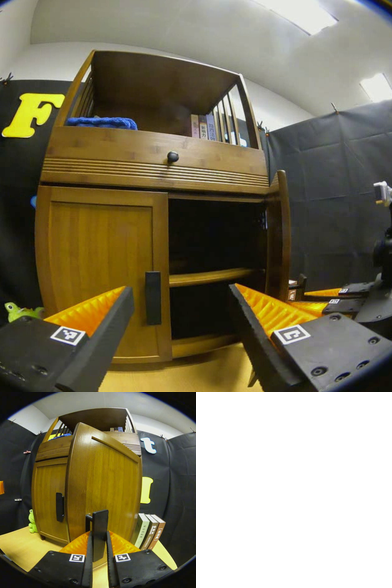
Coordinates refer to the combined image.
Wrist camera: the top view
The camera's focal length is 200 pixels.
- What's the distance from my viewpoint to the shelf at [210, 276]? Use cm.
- Somewhere near 42.8 cm.
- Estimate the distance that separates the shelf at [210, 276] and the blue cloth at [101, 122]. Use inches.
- About 19.9 in, straight-line.
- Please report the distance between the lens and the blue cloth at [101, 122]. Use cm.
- 43.5 cm.
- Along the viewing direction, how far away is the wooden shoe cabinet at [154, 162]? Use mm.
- Somewhere near 426 mm.
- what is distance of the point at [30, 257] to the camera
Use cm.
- Around 57.1 cm.
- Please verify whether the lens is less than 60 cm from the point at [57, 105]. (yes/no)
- no
